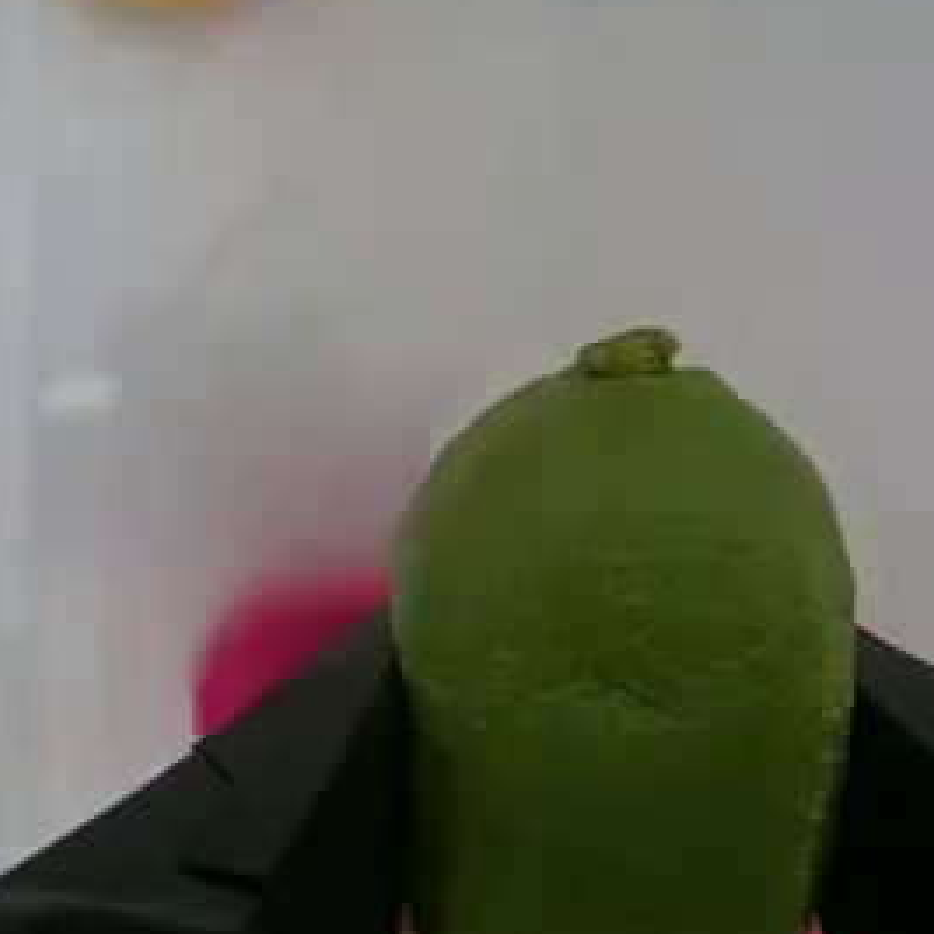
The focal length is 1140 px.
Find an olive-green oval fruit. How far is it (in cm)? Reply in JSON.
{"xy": [620, 568], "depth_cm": 8.0}
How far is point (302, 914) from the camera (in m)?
0.07
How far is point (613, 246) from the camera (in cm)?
28.1
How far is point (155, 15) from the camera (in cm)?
25.1
